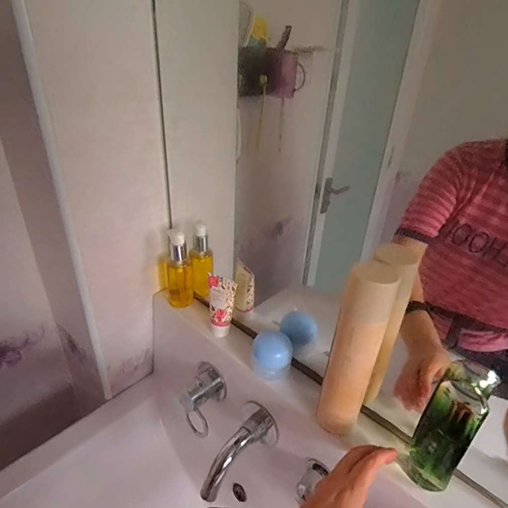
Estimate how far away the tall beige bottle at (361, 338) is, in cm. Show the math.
Edge pixels: (378, 262), (329, 432)
Physical size ≈ 20.4 cm
Apparent size = √((378 − 329)² + (432 − 262)²) = 177 px
Focal length ≈ 350 px
Depth = focal length × physical size / apparent size = 350 × 20.4 / 177 = 40.3 cm
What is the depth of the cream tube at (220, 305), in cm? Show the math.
Edge pixels: (222, 277), (222, 337)
Physical size ≈ 9.7 cm
Apparent size = 337 − 277 = 60 px
Depth = focal length × physical size / apparent size = 350 × 9.7 / 60 = 56.6 cm
